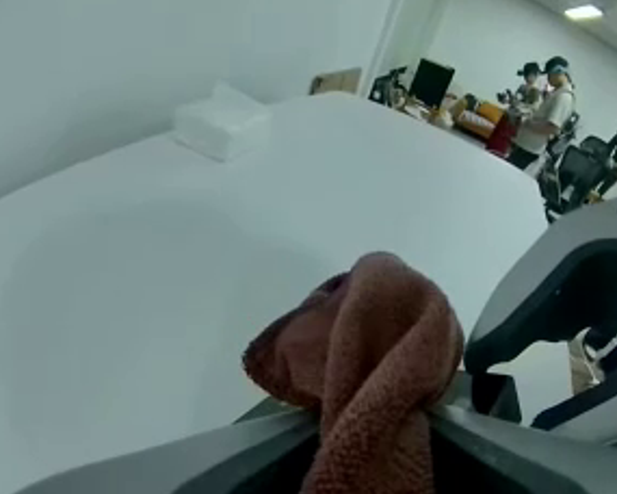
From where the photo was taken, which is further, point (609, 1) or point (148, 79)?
point (609, 1)

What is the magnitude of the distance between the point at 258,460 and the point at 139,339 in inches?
7.44

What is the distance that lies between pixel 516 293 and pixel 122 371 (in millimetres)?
238

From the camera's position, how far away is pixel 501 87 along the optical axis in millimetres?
3714

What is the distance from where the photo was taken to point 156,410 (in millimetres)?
191

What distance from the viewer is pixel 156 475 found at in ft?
0.202

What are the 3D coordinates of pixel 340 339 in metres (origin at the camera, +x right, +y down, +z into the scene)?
(0.010, 0.029, 0.099)

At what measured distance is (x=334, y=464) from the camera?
2.89 inches

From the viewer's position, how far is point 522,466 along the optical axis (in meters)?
0.054

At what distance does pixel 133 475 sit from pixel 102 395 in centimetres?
16.5

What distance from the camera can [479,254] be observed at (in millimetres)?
379

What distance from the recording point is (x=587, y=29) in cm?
298.4

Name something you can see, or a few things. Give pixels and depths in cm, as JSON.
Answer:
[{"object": "reddish-brown cloth", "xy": [371, 384], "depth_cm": 8.5}]

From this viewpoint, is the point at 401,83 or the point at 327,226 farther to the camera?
the point at 401,83

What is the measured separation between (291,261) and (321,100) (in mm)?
543

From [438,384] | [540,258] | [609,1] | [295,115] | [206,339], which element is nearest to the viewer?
[438,384]

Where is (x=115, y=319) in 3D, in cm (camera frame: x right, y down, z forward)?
(-14.5, 5.3, 23.0)

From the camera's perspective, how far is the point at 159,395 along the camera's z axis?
19.8 centimetres
